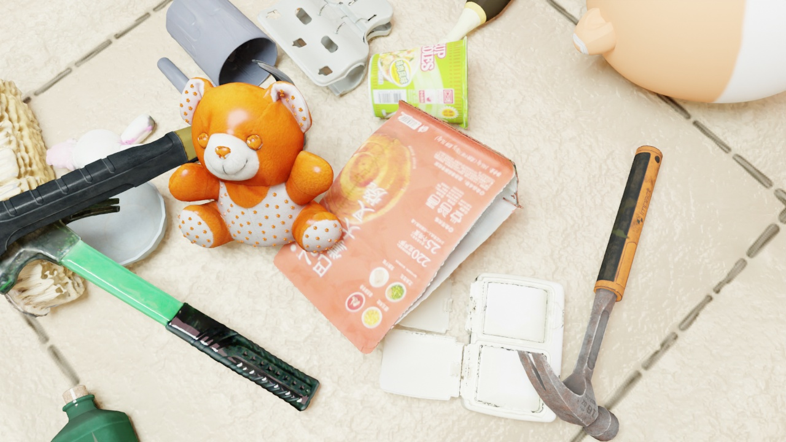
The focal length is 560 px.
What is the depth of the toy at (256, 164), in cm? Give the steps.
Edges: (170, 178), (333, 178)
Actual size ≈ 15.3 cm
Size in the image = 333 − 170 = 163 px
Distance from the camera = focal length × actual size / size in the image = 560 × 15.3 / 163 = 52.6 cm
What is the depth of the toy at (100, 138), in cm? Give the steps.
Edges: (48, 164), (155, 121)
Actual size ≈ 12.9 cm
Size in the image = √((155 − 48)² + (164 − 121)²) = 115 px
Distance from the camera = focal length × actual size / size in the image = 560 × 12.9 / 115 = 62.8 cm
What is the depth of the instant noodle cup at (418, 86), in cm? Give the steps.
Edges: (368, 82), (467, 82)
Actual size ≈ 11.1 cm
Size in the image = 467 − 368 = 99 px
Distance from the camera = focal length × actual size / size in the image = 560 × 11.1 / 99 = 62.8 cm
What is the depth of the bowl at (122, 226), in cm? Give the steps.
Edges: (84, 242), (162, 195)
Actual size ≈ 9.9 cm
Size in the image = √((162 − 84)² + (242 − 195)²) = 91 px
Distance from the camera = focal length × actual size / size in the image = 560 × 9.9 / 91 = 60.9 cm
